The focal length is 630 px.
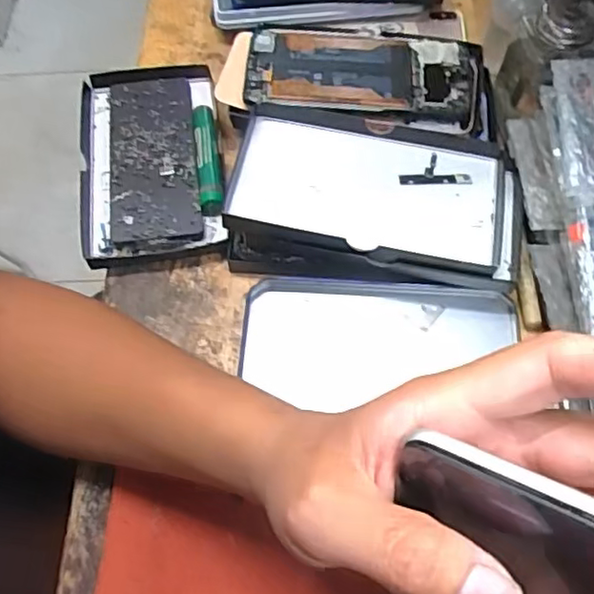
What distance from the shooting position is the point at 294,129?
1.469 feet

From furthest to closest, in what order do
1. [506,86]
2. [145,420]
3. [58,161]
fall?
[58,161], [506,86], [145,420]

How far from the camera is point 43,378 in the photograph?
332mm

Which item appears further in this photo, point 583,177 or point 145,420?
point 583,177

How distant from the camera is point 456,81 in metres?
0.47

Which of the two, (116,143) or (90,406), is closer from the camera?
(90,406)

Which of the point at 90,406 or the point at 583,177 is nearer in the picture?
the point at 90,406

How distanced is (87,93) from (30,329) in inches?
10.17

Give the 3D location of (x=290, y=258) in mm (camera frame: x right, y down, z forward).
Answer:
(-5, -26, 429)

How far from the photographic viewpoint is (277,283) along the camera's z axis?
43.0cm

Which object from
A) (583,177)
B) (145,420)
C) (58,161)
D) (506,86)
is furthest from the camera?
(58,161)

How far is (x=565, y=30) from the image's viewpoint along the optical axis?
0.42 metres

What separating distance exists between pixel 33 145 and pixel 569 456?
1336 mm

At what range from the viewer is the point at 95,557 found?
35.6 centimetres

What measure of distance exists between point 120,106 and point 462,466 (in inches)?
16.06

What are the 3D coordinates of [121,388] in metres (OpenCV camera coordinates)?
(-0.087, 0.045, 0.315)

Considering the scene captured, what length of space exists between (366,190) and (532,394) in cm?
25.9

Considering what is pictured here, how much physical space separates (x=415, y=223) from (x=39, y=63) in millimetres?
1274

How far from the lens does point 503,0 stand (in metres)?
0.48

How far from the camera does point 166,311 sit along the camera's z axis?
42.8cm

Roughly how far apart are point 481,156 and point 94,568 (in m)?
0.36

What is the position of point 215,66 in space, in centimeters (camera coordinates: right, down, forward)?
(-6.9, -19.7, 53.5)

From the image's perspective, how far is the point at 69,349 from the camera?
32.8cm
